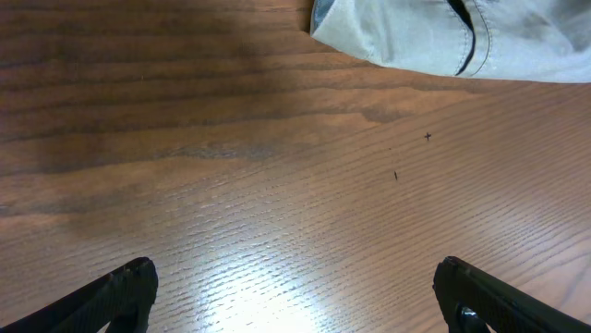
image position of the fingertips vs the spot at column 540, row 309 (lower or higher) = Higher
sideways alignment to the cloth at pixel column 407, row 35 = Right 2.7 inches
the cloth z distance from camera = 7.2 inches
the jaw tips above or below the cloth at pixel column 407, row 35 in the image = Below
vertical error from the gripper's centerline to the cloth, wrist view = Up 2.5 inches
